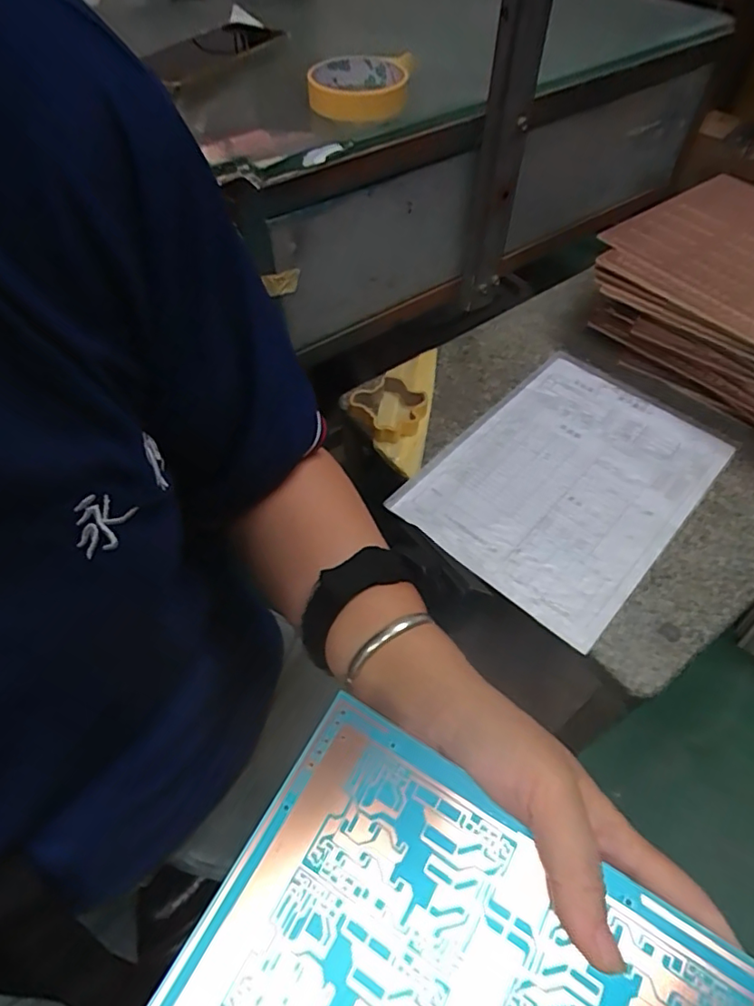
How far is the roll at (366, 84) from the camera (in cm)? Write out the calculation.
Edges: (307, 91), (408, 86)
Actual size ≈ 8.7 cm
Apparent size = √((408 − 307)² + (91 − 86)²) = 101 px
Focal length ≈ 560 px
Distance from the camera = focal length × actual size ÷ apparent size = 560 × 8.7 ÷ 101 = 48.2 cm
